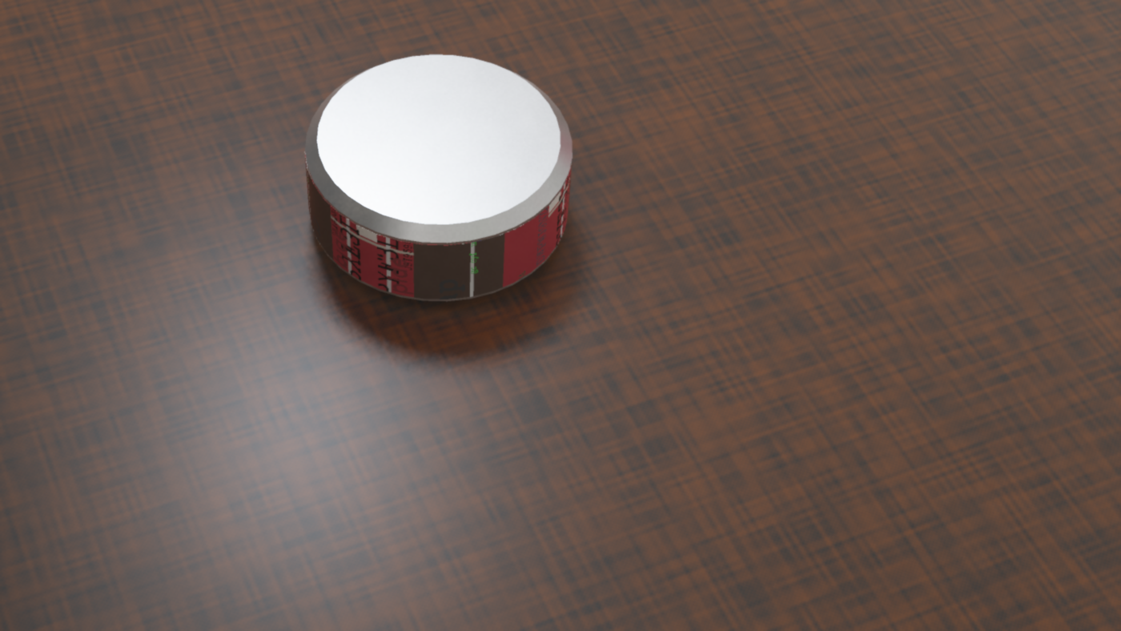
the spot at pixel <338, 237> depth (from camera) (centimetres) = 62.5
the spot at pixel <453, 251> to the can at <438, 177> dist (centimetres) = 2.6
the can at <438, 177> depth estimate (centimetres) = 62.1
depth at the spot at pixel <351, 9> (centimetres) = 72.4
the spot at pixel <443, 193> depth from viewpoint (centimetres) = 61.6
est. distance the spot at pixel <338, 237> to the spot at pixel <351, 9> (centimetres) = 13.2
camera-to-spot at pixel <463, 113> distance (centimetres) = 64.0
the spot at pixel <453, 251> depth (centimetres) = 61.2
